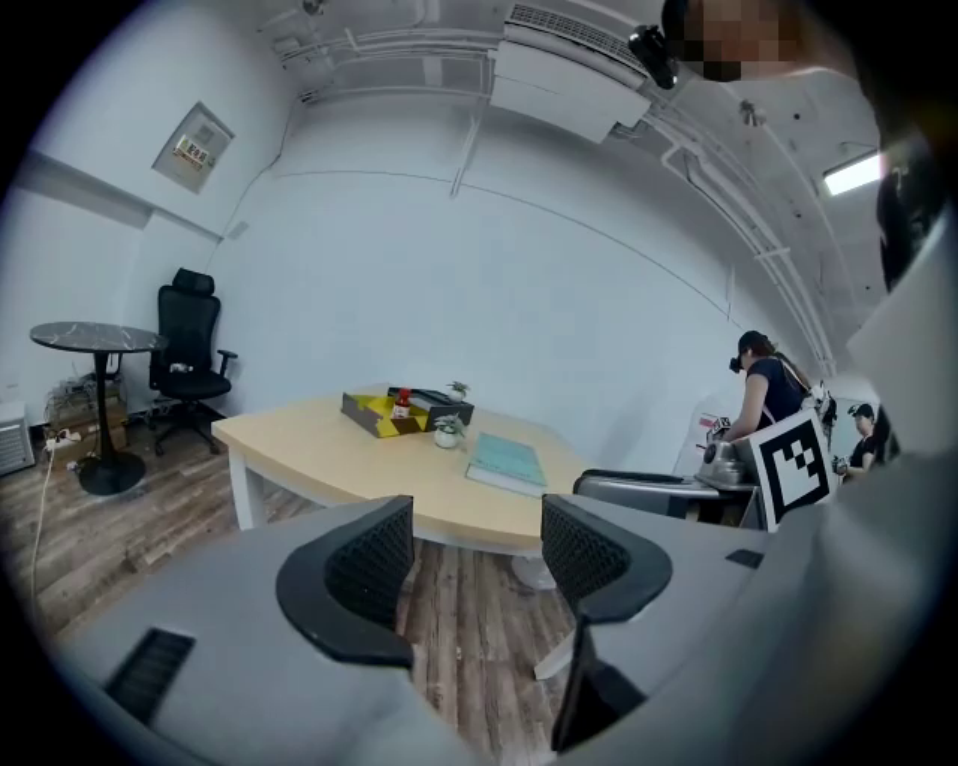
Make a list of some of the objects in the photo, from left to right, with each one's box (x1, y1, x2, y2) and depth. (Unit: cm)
1. cardboard box: [341, 393, 428, 438], 52.2 cm
2. cardboard box: [388, 386, 475, 431], 80.9 cm
3. red bottle: [392, 387, 410, 419], 61.5 cm
4. small potted plant: [434, 414, 466, 449], 55.8 cm
5. small potted plant: [448, 382, 470, 402], 84.8 cm
6. teal book: [466, 432, 546, 497], 49.9 cm

